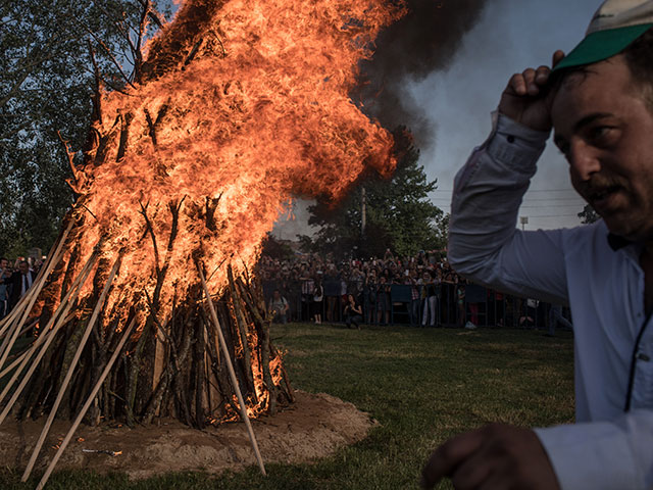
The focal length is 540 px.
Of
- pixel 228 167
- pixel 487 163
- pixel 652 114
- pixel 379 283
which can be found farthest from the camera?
pixel 379 283

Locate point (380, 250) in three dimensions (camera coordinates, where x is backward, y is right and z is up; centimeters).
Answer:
(-4366, 435, -46)

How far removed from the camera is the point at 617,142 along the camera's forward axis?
3.72 ft

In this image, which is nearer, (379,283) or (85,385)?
(85,385)

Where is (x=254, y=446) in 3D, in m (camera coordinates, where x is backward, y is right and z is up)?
(-4.62, -0.62, -1.73)

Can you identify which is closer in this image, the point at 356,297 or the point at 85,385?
the point at 85,385

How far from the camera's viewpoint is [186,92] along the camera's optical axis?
565cm

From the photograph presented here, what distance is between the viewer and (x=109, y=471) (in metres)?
4.48

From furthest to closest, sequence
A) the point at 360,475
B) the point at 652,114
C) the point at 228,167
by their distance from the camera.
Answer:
the point at 228,167, the point at 360,475, the point at 652,114

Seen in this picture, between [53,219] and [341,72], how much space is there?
775 inches

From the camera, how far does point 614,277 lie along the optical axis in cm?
128

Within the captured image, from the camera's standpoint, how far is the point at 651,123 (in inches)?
43.9

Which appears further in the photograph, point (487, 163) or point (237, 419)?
point (237, 419)

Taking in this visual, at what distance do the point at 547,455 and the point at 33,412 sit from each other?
5782 mm

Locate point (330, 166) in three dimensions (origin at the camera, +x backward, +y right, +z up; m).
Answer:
(-6.52, 0.04, 0.95)

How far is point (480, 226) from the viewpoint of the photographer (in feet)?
5.13

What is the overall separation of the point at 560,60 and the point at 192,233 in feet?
15.4

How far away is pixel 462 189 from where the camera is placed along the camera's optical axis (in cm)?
153

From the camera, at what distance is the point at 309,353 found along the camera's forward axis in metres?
12.0

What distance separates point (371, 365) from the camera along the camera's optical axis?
10.4m

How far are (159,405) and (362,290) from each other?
1382 centimetres

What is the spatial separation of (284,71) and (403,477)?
4187 mm

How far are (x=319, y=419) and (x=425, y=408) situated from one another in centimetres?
183
